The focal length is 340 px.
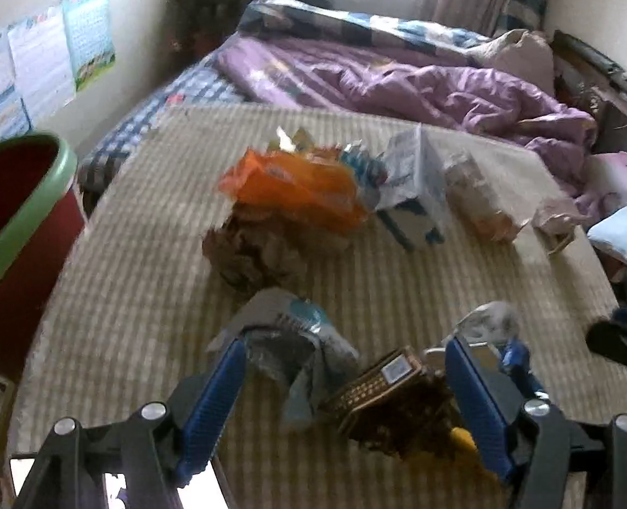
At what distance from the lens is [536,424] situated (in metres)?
0.060

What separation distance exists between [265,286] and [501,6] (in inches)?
114.96

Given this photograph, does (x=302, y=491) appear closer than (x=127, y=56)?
Yes

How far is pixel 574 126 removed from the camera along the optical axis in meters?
0.834

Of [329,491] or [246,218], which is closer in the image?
[329,491]

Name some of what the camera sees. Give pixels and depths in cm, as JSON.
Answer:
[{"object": "striped mat", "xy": [140, 217], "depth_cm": 26.8}, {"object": "white-blue carton", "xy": [415, 196], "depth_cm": 22.5}, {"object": "orange bag", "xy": [293, 184], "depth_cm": 20.1}, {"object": "silver-blue wrapper", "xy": [289, 343], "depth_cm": 17.6}, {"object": "purple quilt", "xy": [431, 92], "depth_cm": 100.7}, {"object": "brown wrapper", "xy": [393, 398], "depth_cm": 14.4}]

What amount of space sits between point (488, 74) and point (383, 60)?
48.9cm

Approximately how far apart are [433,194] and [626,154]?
1.426 m

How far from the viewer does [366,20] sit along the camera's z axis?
151.1 centimetres

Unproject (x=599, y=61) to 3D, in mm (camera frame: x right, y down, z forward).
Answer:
(1543, -1090, 1122)

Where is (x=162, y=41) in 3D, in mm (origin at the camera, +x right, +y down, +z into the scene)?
(-1212, -1626, 2044)

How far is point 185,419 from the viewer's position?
0.074 metres

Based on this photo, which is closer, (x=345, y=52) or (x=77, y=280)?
(x=77, y=280)

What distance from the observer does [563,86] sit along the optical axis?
143.1cm

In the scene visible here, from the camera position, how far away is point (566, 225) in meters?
0.251

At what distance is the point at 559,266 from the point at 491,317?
0.152m

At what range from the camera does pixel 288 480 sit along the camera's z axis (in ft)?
0.514

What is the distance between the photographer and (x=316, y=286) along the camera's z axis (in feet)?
0.791
